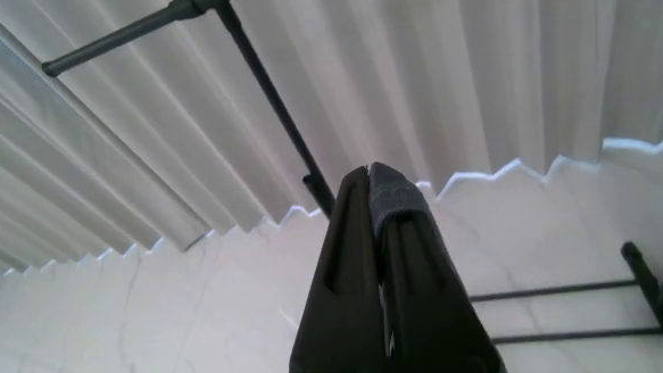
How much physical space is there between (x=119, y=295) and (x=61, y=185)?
62.3 centimetres

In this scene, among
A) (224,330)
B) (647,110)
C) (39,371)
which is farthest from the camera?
(39,371)

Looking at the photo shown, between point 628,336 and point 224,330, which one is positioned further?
point 224,330

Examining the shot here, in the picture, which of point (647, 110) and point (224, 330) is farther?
point (224, 330)

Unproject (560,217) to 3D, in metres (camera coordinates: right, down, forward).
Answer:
(0.819, 0.112, 1.291)

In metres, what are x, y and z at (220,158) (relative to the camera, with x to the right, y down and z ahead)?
(-0.470, -0.117, 1.580)

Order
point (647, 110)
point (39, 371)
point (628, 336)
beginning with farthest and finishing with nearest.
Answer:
point (39, 371) → point (647, 110) → point (628, 336)

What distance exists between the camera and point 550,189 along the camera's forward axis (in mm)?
1380

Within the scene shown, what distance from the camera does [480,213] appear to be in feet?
4.692

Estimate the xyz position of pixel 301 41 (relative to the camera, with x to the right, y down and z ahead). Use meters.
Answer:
(-0.093, -0.468, 1.197)

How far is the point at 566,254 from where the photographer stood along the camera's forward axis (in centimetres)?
119.5

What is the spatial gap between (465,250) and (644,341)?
0.550 meters

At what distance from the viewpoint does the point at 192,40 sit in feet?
4.005

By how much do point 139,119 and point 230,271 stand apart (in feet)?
2.539

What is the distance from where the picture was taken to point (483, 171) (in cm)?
152.4

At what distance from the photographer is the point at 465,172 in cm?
156.5

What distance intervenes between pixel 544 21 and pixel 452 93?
13.58 inches

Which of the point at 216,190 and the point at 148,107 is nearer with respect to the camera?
the point at 148,107

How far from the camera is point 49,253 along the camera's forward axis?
2.260m

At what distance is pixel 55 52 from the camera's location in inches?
50.36

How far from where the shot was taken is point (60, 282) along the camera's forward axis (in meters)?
2.217

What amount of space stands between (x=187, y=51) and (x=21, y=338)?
191.9 cm

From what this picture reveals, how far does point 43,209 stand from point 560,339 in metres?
2.351
